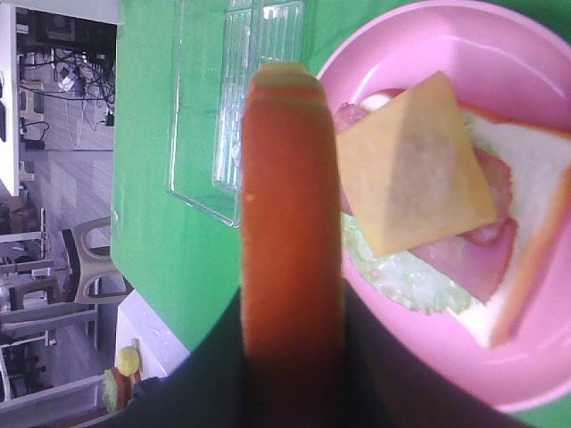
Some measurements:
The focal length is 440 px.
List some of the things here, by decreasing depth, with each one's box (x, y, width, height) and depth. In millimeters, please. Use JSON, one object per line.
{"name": "beige chair", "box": [61, 218, 71, 86], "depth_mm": 2447}
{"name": "yellow lemon", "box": [118, 346, 22, 31], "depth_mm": 1210}
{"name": "clear plastic tray", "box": [168, 0, 136, 226], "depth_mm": 455}
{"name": "green lettuce leaf", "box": [343, 214, 135, 100], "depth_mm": 251}
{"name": "yellow cheese slice", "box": [337, 71, 160, 186], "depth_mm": 239}
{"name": "pink plate", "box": [319, 0, 252, 412], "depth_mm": 224}
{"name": "pink ham slice", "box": [334, 103, 183, 198], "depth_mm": 210}
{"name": "white bread slice", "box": [360, 94, 211, 254], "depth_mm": 197}

